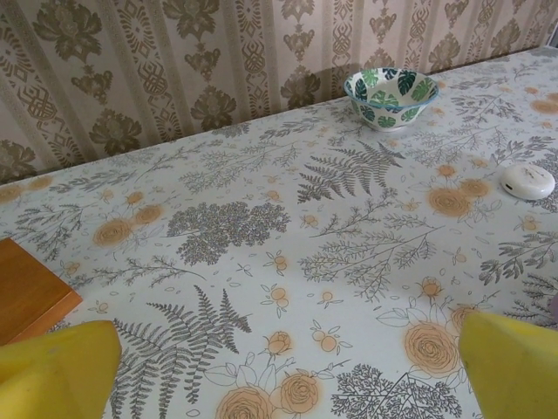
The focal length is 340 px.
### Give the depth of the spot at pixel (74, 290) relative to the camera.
About 31.7 cm.

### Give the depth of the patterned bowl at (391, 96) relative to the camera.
About 50.6 cm.

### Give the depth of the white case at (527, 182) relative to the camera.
About 35.5 cm.

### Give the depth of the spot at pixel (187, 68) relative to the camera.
About 45.9 cm.

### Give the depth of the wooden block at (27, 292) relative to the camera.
About 29.8 cm.

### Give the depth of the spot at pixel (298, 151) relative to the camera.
About 45.5 cm.

